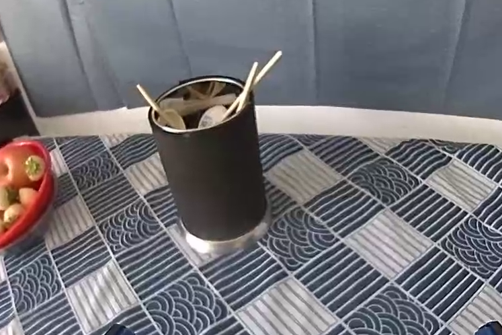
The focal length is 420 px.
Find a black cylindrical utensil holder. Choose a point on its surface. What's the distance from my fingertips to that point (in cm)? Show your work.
Where the fingertips would meet: pixel (302, 326), depth ≈ 12.9 cm
Black cylindrical utensil holder: pixel (213, 167), depth ≈ 38.4 cm
Forward = object depth - fingertip depth = 38.4 - 12.9 = 25.5 cm
Right of the fingertips ≈ -8.2 cm
Down from the fingertips ≈ -7.9 cm
Straight-line distance = √(forward² + right² + down²) = √(25.5² + (-8.2)² + (-7.9)²) = 27.9 cm
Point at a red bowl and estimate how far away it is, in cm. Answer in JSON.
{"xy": [45, 197], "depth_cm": 44.5}
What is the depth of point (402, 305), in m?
0.403
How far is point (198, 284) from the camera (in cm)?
43.1
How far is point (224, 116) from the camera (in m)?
0.432
